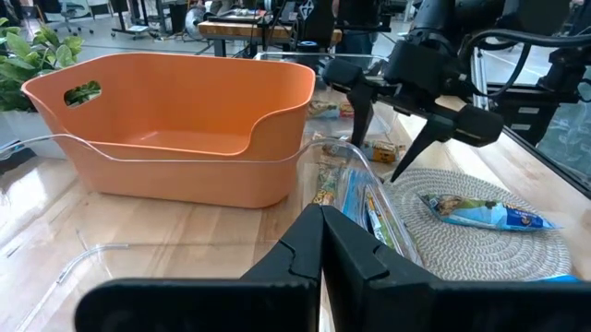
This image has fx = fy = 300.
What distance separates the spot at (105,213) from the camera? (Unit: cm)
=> Roughly 30.4 cm.
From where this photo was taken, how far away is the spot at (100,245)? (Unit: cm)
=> Somewhere near 26.7 cm.
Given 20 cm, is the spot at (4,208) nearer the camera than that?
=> no
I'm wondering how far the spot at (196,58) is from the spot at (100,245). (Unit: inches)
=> My estimate is 10.2 in.
